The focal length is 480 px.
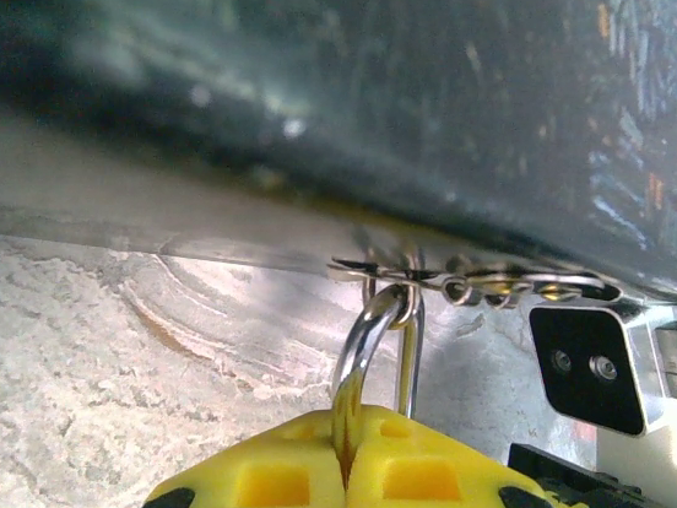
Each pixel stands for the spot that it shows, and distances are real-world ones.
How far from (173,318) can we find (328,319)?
52 millimetres

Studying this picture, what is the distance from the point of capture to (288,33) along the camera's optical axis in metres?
0.039

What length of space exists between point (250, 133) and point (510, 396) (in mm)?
234

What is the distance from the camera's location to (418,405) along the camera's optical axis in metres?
0.179

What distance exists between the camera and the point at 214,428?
11.6 cm

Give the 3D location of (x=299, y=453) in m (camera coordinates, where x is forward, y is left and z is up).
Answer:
(0.073, 0.006, -0.030)

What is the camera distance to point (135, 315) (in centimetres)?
10.1

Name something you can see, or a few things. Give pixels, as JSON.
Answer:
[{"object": "wire hasp", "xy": [477, 290]}, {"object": "thin silvery shackle", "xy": [369, 334]}]

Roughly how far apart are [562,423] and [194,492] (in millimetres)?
273

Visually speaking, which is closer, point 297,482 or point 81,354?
point 297,482

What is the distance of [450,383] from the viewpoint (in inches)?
7.73

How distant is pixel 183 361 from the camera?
110 millimetres

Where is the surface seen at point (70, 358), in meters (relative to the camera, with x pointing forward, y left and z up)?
(0.091, 0.052, -0.020)

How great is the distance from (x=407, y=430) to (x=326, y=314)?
0.227 ft

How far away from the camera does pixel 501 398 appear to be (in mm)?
230

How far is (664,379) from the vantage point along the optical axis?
0.138 m

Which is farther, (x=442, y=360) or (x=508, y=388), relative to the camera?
(x=508, y=388)

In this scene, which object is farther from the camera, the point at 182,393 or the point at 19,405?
the point at 182,393
